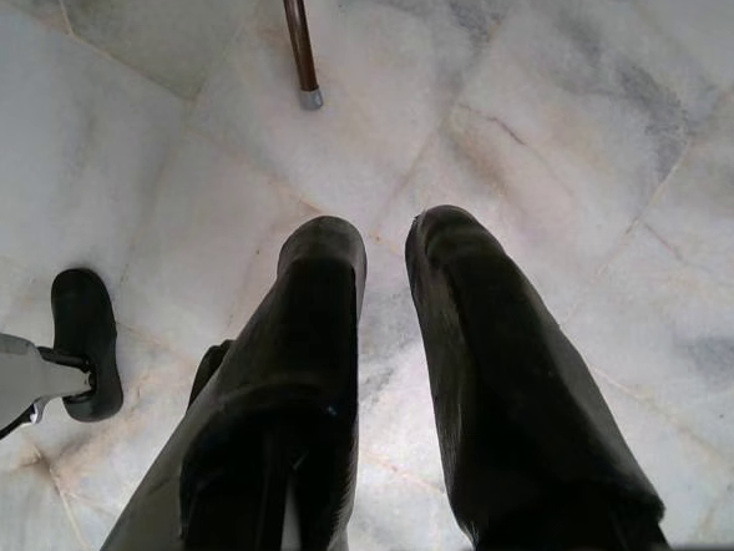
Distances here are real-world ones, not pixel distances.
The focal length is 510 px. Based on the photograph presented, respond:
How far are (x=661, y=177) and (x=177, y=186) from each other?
63.8 cm

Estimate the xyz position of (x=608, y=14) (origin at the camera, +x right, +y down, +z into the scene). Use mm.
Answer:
(314, -340, 650)

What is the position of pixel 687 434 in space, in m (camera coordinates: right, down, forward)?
(0.448, 0.222, 0.695)

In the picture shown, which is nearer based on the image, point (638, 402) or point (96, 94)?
point (96, 94)

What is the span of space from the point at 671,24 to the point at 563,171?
0.234m

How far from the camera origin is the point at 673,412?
0.693 m

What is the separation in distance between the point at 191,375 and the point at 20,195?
0.318 metres

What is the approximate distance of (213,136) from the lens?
64.3 cm

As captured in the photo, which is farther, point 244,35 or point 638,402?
point 638,402

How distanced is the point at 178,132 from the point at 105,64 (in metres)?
0.124

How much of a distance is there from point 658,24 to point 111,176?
0.736 metres

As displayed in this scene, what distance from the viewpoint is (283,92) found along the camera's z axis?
64.2 cm

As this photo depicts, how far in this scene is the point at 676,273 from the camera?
67.7 centimetres

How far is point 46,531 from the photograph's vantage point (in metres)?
0.684

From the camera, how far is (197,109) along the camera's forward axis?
0.641 meters

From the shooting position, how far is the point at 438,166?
0.658 metres

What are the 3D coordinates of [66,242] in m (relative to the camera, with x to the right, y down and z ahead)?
(-0.389, -0.043, 0.649)

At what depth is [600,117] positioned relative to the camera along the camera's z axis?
659 mm

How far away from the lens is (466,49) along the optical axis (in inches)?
25.51

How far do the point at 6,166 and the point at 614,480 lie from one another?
2.514ft
